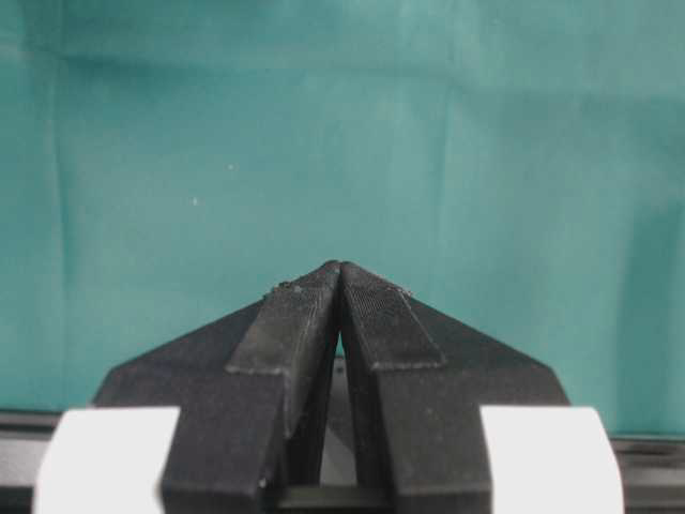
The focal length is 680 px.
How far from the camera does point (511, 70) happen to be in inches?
17.00

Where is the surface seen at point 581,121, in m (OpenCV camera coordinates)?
(0.163, -0.085, 0.441)

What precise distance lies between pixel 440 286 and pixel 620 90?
0.172 m

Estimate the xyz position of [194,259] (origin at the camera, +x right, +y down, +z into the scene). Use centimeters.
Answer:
(-8.9, 0.5, 44.6)

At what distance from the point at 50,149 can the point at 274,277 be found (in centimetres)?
16.3

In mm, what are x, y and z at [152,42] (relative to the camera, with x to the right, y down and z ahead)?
(-109, -129, 418)

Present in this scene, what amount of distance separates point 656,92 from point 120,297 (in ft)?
1.229

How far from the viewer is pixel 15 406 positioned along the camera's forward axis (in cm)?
46.1

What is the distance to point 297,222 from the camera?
445 millimetres

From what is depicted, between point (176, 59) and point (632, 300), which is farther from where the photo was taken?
point (632, 300)

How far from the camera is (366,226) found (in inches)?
17.62

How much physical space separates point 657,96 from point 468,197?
0.138 meters

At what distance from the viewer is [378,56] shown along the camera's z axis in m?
0.426

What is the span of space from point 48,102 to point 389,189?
22.0cm

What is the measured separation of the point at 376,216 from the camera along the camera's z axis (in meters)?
0.446

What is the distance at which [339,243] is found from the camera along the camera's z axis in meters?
0.449

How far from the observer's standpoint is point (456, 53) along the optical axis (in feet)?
1.403

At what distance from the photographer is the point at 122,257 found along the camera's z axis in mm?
444

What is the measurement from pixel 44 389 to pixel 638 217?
16.39 inches
